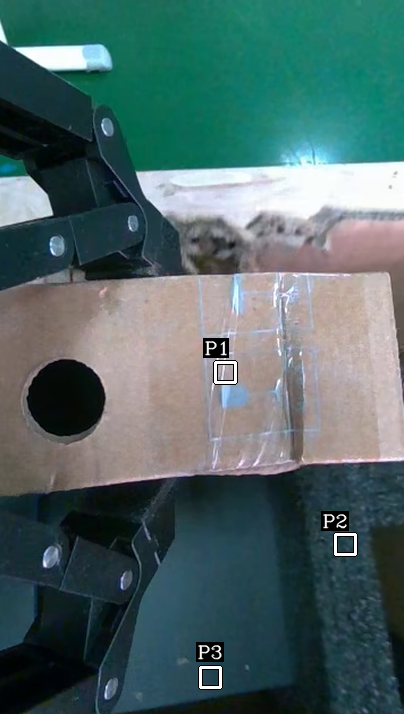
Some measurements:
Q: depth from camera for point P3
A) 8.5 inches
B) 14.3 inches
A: B
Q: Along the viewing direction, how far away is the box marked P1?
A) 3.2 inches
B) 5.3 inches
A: B
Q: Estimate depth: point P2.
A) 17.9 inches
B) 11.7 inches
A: B
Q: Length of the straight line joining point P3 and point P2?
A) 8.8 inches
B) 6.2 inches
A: B
